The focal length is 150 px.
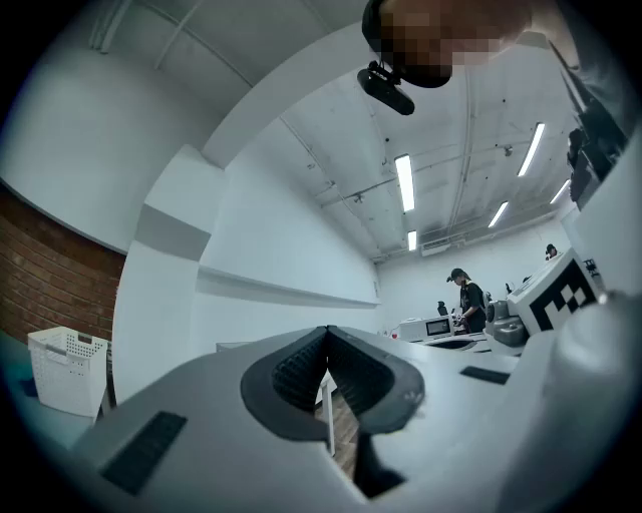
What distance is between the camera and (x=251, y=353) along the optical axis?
0.067 m

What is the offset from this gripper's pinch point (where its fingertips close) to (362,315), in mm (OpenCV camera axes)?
(928, 1378, 3289)

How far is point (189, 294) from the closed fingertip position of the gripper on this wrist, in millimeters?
942

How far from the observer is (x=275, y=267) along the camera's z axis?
1342mm

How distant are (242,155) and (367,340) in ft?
5.937

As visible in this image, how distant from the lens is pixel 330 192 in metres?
2.383

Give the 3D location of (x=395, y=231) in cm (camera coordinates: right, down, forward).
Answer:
(185.9, -59.3, 365.2)

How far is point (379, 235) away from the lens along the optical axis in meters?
3.762

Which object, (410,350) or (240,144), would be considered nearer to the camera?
(410,350)

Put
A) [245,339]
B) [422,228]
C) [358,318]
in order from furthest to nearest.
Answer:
[422,228] > [358,318] > [245,339]

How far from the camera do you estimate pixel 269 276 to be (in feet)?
4.122

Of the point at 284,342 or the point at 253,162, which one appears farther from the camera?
the point at 253,162

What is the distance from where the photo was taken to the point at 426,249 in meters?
4.209

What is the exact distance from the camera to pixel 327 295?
2.004m

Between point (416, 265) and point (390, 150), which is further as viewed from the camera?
point (416, 265)

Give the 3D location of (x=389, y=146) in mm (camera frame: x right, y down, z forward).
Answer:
(952, -1554, 1799)

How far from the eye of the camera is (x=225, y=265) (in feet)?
3.066

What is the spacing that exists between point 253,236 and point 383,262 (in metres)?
4.875

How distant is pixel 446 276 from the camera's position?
3.992 metres

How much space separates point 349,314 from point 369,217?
201.1 cm

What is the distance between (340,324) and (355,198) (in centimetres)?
211.0

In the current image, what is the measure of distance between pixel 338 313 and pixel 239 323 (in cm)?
172.9

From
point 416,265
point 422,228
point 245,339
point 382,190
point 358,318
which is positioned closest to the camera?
point 245,339

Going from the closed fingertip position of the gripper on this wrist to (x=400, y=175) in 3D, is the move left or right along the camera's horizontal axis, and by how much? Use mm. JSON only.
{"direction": "right", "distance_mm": 1036}

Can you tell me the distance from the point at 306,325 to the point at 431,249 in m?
4.481

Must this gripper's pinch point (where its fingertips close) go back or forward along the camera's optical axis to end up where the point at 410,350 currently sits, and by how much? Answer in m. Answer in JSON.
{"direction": "back", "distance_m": 0.044}

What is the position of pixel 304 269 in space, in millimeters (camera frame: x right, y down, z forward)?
(-214, 161, 1718)
